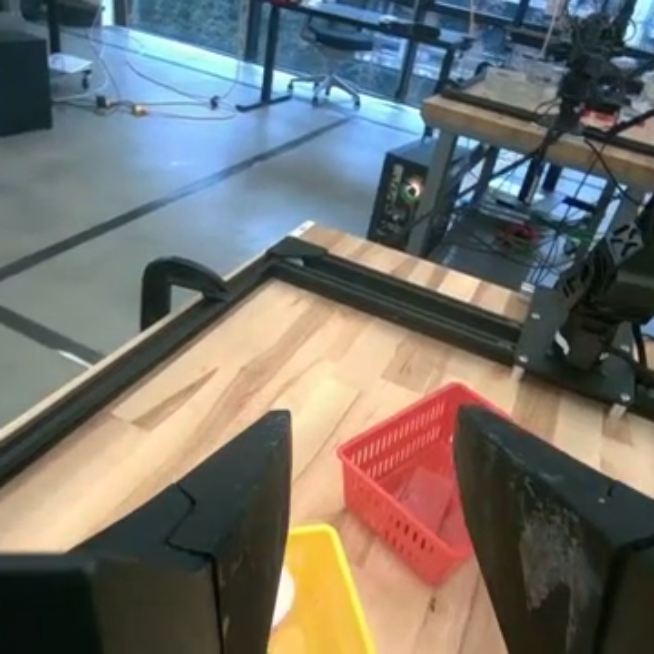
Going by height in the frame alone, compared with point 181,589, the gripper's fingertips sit higher.
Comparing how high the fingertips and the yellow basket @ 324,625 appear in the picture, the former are higher.
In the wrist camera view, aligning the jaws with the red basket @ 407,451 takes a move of 5.7cm right and 20.5cm down.
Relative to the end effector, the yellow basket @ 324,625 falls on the left.
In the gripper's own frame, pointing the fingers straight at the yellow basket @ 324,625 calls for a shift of 1.1cm left and 22.6cm down.
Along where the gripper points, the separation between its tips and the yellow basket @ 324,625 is 17.0cm.
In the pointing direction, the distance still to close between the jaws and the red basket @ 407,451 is 33.3cm.
